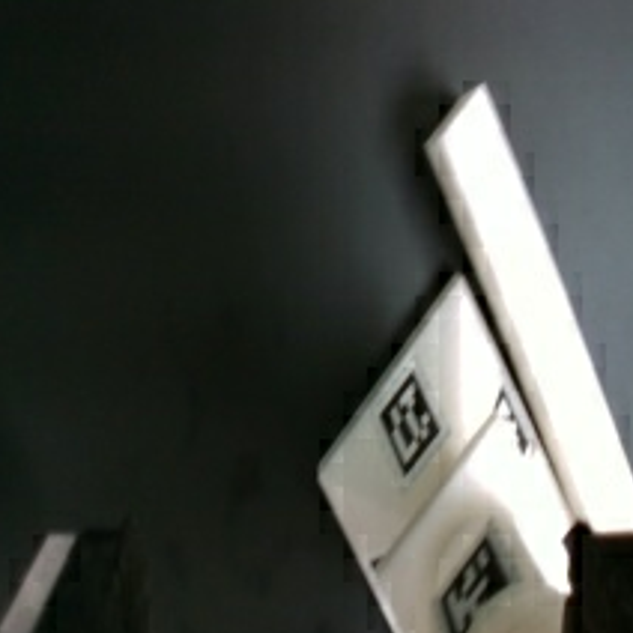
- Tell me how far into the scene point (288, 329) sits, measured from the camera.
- 22.5 cm
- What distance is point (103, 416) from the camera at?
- 23.0 cm
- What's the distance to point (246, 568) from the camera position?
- 23.5 cm
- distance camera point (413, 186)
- 21.8 cm
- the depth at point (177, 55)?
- 21.5 cm
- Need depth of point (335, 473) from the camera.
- 22.2 cm
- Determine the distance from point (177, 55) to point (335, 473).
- 13.0 cm
